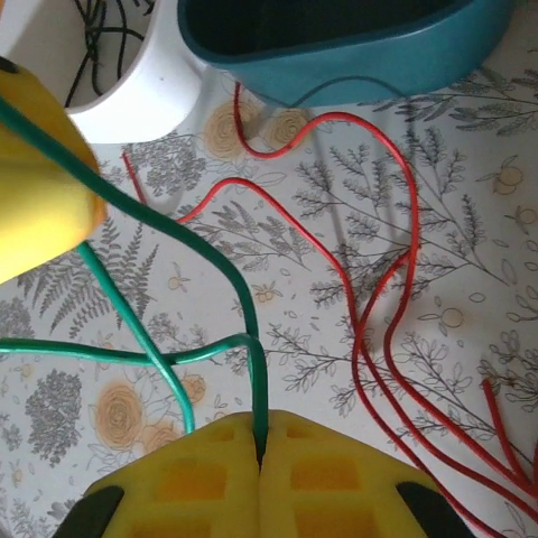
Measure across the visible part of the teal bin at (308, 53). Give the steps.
True size: about 13.6 cm
Opposite edges: (196, 53), (489, 53)
Apparent size = 489 - 196 = 293 px
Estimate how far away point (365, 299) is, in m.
0.22
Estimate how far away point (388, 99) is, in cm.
22.5
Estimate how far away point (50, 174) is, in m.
0.08
